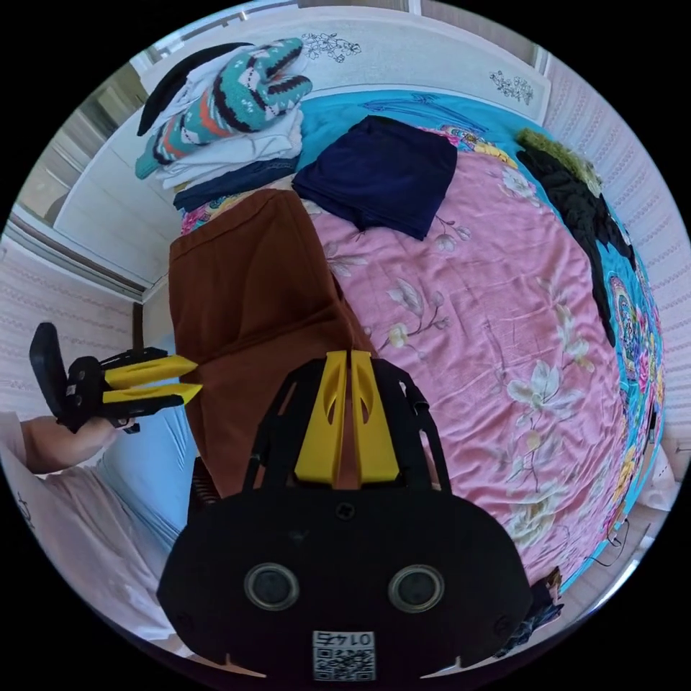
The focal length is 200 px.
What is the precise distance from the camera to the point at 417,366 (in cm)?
24.3

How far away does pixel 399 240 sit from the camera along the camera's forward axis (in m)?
0.270

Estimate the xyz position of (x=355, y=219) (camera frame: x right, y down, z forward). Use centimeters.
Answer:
(1.3, -20.8, 27.5)

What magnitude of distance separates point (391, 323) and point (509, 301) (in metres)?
0.189

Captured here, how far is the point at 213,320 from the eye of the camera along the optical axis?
23.0 cm

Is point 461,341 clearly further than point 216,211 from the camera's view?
No

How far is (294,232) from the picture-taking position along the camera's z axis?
217mm

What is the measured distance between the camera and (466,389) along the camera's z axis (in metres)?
0.235

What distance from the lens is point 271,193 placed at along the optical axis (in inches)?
8.92

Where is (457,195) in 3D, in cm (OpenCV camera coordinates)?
(19.6, -28.0, 25.9)

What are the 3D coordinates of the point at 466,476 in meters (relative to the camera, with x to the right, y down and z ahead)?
(0.166, 0.175, 0.219)

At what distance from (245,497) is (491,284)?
0.344 meters

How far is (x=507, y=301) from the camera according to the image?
0.235 m

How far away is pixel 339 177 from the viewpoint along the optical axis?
0.271 meters

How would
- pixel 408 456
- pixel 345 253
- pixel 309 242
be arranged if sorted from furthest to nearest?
pixel 345 253
pixel 309 242
pixel 408 456

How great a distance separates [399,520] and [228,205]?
526mm

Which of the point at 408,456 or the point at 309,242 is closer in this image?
the point at 408,456

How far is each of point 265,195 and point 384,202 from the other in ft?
0.606

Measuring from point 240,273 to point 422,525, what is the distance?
0.292m

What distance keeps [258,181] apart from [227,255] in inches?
9.37

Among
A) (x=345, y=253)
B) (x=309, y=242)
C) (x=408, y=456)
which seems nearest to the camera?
(x=408, y=456)

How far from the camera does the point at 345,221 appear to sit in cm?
28.1

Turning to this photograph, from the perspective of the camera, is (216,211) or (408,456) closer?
(408,456)
